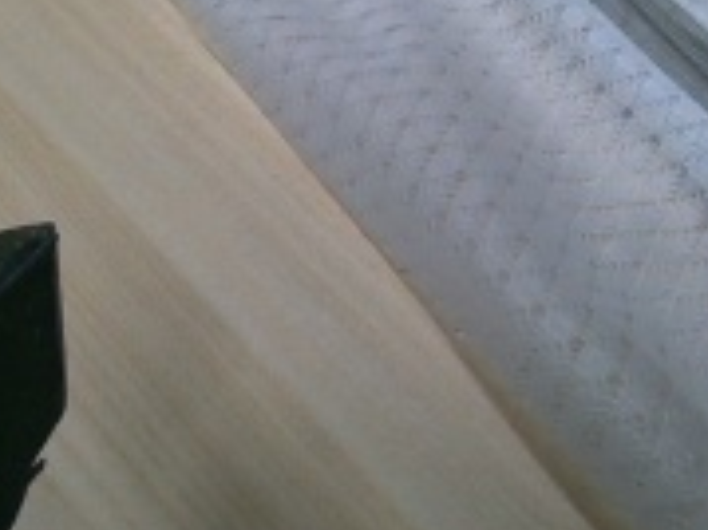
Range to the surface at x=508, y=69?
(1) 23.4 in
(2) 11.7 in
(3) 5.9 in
3

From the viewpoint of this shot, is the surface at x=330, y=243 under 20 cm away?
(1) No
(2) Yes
2

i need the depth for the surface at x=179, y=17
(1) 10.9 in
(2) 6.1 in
2

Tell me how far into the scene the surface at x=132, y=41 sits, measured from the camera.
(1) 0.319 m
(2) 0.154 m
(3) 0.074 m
2

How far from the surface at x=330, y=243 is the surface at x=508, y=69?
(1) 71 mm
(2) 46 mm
2

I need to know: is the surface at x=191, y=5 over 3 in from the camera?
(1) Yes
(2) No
1

